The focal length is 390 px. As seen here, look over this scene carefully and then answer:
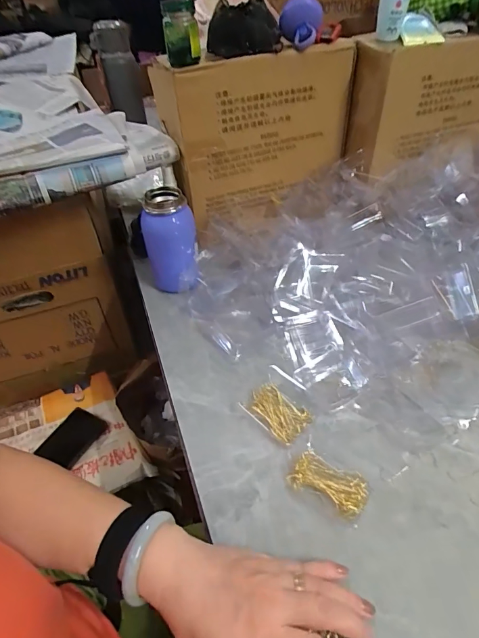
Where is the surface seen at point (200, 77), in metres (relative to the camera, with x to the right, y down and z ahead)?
(-0.052, -0.323, 0.514)

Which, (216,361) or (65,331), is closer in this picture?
(216,361)

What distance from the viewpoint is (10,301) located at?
27.35 inches

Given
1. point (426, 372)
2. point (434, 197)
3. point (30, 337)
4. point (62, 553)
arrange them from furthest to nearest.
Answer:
point (30, 337)
point (434, 197)
point (426, 372)
point (62, 553)

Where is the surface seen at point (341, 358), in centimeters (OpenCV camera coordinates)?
(12.7, 4.9, 47.9)

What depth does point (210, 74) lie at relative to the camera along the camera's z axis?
0.514 meters

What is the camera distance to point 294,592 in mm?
285

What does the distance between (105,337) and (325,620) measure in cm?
68.9

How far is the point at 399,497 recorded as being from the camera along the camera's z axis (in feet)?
1.212

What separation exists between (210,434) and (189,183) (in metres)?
0.393

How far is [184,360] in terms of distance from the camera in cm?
50.1

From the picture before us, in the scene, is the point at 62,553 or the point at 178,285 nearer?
the point at 62,553

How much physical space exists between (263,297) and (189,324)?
112mm

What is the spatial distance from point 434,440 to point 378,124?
0.477 metres

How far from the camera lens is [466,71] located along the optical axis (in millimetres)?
592

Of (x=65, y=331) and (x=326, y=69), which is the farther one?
(x=65, y=331)

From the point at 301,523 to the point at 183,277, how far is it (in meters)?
0.355

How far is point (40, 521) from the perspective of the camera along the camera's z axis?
1.008 ft

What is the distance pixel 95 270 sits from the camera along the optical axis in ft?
2.358

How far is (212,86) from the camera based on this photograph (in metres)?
0.523

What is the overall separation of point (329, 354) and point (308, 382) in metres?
0.048

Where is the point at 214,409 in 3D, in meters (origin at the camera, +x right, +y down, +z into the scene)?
(-0.029, 0.104, 0.445)

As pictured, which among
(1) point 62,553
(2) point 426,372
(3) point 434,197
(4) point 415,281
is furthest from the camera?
(3) point 434,197
